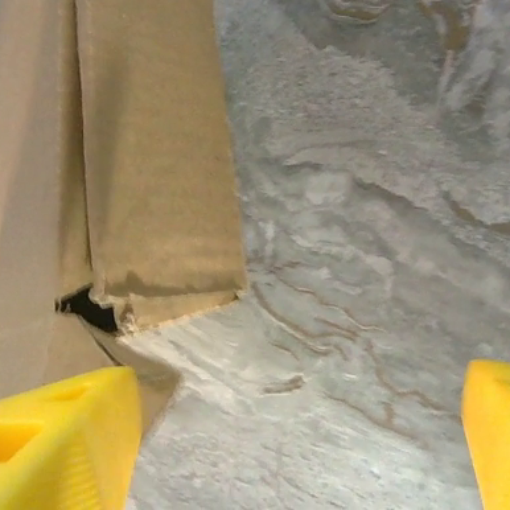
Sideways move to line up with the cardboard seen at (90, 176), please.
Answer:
That's 0.056 m left.
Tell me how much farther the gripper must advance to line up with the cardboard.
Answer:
The cardboard: 0.058 m.
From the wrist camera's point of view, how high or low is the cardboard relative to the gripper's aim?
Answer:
Offset is 0.017 m up.
